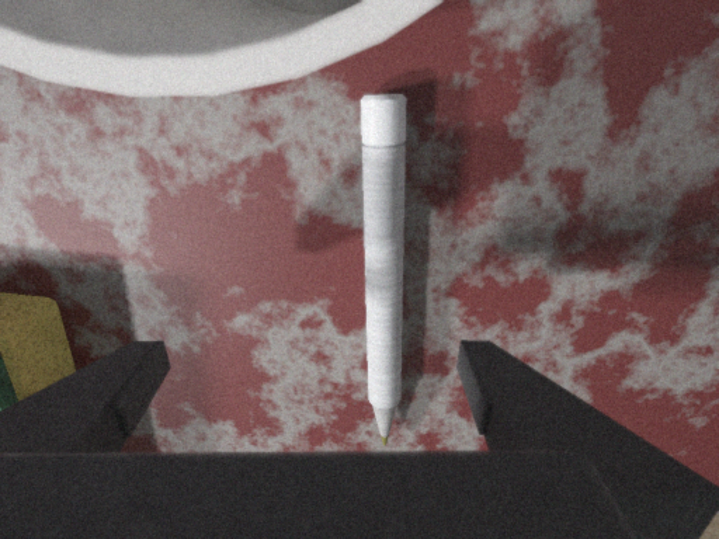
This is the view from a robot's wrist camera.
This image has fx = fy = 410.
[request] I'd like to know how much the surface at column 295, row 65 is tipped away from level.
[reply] 0°
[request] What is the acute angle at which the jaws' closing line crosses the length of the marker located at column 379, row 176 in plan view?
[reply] 88°
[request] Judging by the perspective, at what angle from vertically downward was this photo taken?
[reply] 25°
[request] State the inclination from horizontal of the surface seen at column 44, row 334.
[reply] 90°
